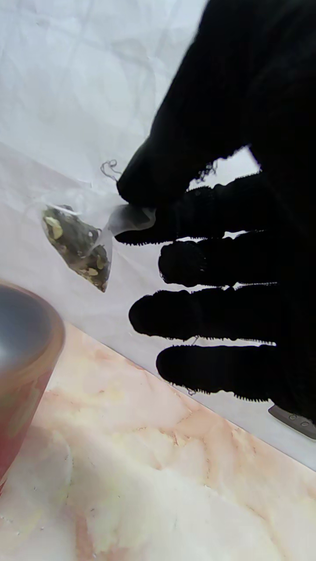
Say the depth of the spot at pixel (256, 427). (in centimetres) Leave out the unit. 37.4
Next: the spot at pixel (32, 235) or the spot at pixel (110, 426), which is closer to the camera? spot at pixel (110, 426)
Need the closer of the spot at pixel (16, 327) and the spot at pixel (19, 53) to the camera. spot at pixel (16, 327)
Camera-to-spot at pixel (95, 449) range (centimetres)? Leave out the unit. 26.9
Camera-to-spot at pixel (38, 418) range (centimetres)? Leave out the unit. 27.3
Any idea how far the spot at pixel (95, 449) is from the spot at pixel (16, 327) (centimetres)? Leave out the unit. 21.0
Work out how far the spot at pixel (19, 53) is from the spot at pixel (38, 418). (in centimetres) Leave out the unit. 52.1
